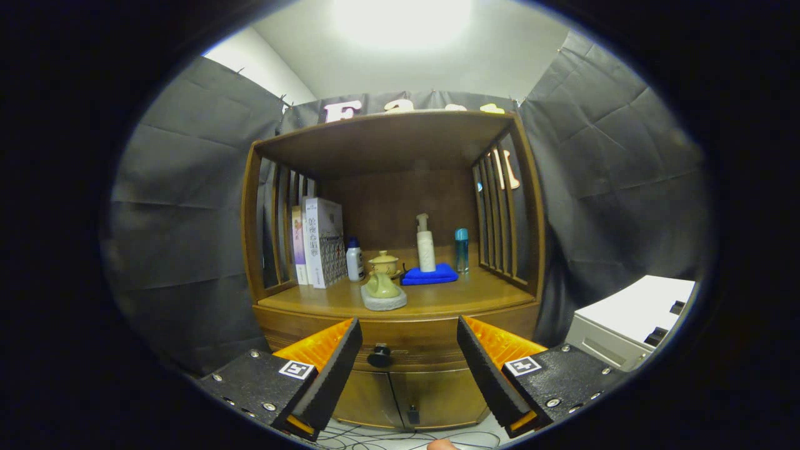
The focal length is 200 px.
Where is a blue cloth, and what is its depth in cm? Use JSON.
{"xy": [442, 275], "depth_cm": 47.4}
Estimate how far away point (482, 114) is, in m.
0.302
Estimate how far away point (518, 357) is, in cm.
7.4
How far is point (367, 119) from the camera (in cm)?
31.9
